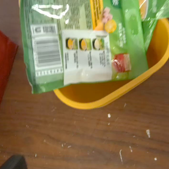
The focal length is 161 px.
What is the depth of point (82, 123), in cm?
24.5
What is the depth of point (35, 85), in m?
0.19
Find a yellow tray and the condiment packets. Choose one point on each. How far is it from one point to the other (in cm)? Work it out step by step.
Yellow tray: at (163, 41), depth ≈ 21.5 cm
Condiment packets: at (81, 33), depth ≈ 20.7 cm
Offset across the image ≈ 10.9 cm
Depth offset = 21.5 - 20.7 = 0.8 cm
Straight-line distance = √(offset across the image² + depth offset²) = √(10.9² + 0.8²) = 10.9 cm
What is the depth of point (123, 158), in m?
0.22
